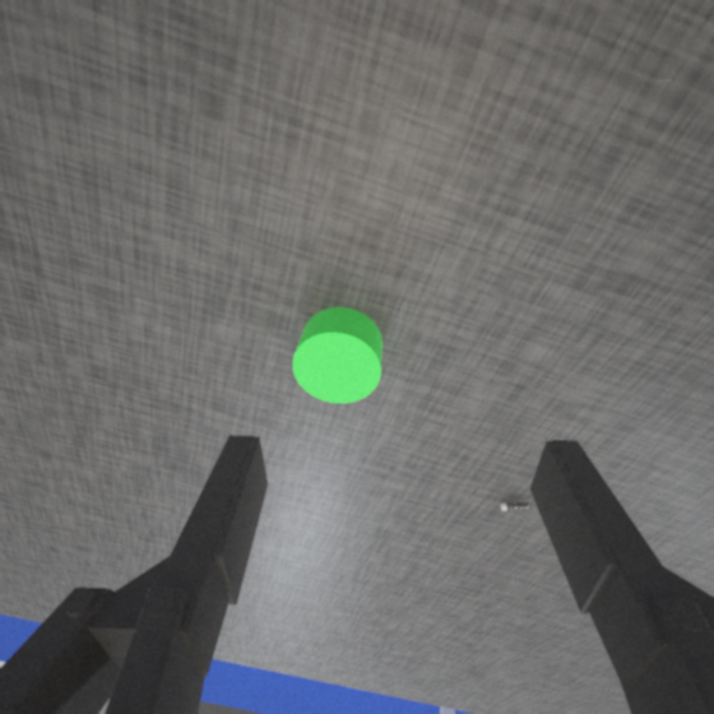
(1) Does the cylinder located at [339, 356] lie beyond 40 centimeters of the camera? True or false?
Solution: false
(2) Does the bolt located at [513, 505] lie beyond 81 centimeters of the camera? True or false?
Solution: false
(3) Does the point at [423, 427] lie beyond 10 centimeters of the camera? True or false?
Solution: true
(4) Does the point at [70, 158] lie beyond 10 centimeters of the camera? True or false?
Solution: true
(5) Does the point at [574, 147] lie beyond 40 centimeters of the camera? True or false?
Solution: false
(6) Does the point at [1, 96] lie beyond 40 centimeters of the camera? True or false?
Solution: false
